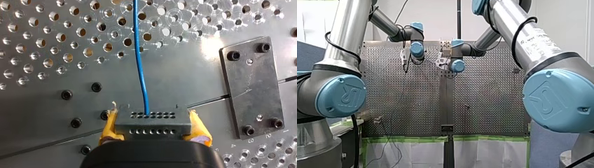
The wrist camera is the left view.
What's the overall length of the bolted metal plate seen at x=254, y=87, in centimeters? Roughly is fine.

10

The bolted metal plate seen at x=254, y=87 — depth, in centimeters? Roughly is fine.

22

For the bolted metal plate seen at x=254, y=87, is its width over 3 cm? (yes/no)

yes

